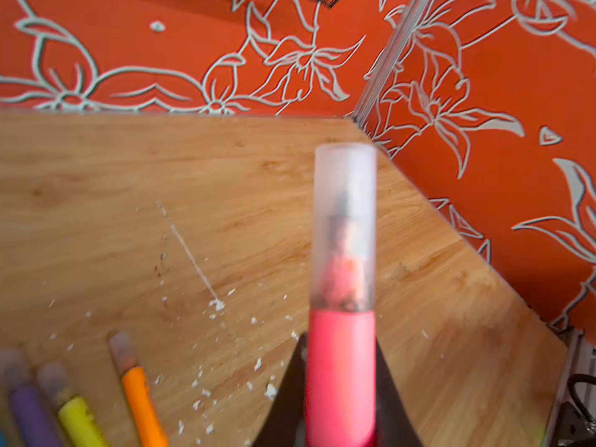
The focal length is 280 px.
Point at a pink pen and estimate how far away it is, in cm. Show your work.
Location: (339, 390)
Endpoints: (311, 295), (374, 295)
Apparent span = 374 − 311 = 63 px
Actual span ≈ 1.4 cm
Distance from the camera = focal length × actual span ÷ apparent span = 280 × 1.4 ÷ 63 = 6.2 cm
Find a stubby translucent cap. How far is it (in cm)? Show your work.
Location: (344, 179)
Endpoints: (313, 226), (375, 228)
Apparent span = √((375 − 313)² + (228 − 226)²) = 62 px
Actual span ≈ 1.5 cm
Distance from the camera = focal length × actual span ÷ apparent span = 280 × 1.5 ÷ 62 = 6.8 cm
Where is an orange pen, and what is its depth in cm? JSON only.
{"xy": [122, 346], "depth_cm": 26.6}
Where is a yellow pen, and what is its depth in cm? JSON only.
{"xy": [72, 406], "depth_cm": 22.0}
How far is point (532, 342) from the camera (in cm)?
50.8
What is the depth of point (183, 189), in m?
0.423
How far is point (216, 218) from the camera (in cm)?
41.2
